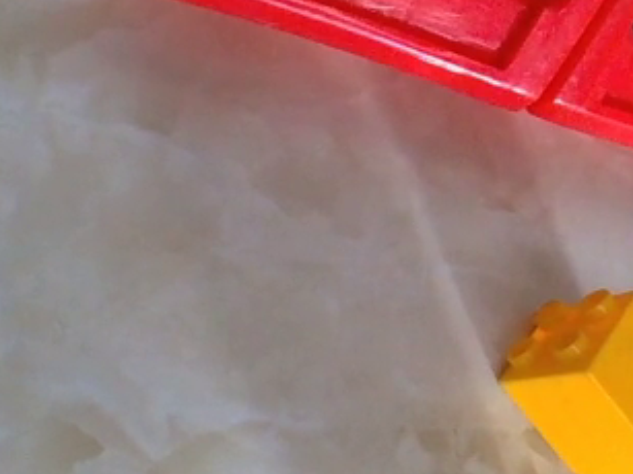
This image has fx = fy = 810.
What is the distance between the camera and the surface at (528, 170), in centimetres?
26.1 centimetres
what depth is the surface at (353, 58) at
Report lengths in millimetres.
237 millimetres
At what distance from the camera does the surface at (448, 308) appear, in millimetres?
231 millimetres
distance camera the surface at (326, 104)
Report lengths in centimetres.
22.8 centimetres
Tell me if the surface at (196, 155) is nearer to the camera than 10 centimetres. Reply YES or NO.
NO
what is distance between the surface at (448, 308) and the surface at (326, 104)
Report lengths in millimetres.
66 millimetres
